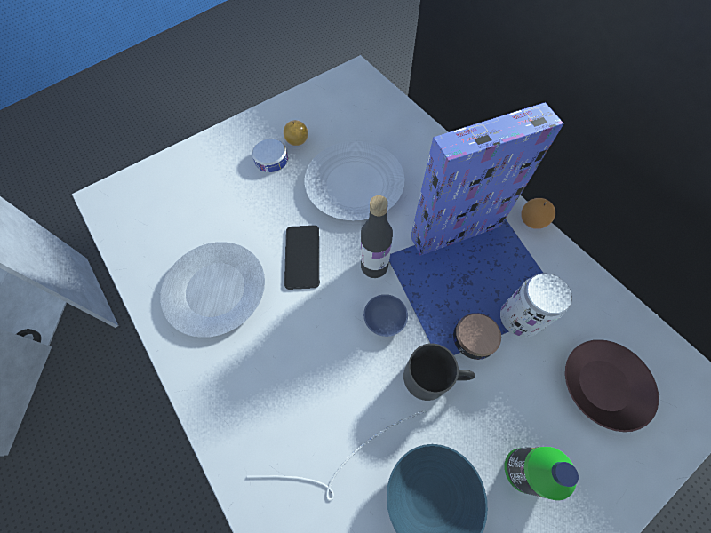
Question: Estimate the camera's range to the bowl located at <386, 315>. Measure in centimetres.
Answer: 77.3

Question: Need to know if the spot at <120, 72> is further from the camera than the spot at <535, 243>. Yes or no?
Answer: yes

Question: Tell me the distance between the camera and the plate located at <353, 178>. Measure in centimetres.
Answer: 93.0

